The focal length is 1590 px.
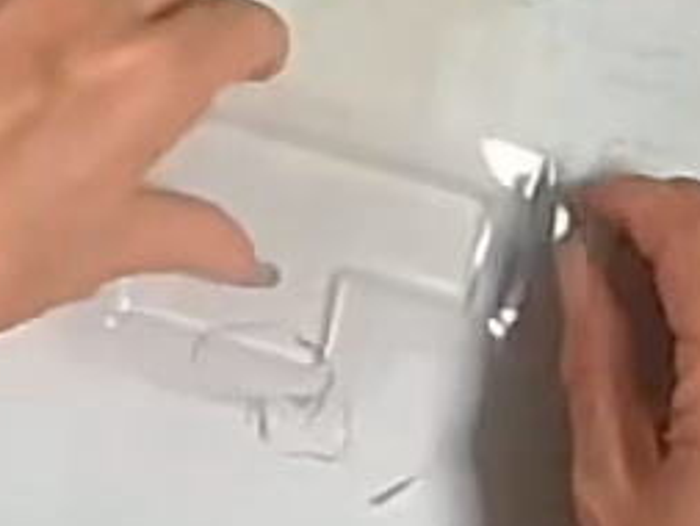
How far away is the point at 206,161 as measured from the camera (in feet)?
1.258

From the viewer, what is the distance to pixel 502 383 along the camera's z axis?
391 mm

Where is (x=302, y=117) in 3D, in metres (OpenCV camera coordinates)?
(-0.011, -0.035, 0.388)

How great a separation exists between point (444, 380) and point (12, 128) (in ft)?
0.455

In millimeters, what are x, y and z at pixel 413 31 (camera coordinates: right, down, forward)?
(16, -57, 392)

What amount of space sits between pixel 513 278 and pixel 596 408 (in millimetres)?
51

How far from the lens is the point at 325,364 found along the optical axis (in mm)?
389

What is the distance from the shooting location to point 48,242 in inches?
12.02

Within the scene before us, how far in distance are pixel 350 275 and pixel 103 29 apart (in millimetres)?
105

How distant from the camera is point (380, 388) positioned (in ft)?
1.282

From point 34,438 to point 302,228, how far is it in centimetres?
8.1

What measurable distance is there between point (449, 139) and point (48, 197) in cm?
12.2

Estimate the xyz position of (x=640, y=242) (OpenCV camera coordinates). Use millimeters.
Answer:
(64, -5, 351)

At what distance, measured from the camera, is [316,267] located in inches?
15.29

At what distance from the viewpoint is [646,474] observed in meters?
0.339

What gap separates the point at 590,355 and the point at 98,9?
5.21 inches

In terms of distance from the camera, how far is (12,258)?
0.987ft

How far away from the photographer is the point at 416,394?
1.284 feet

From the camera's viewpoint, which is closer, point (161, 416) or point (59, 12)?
point (59, 12)
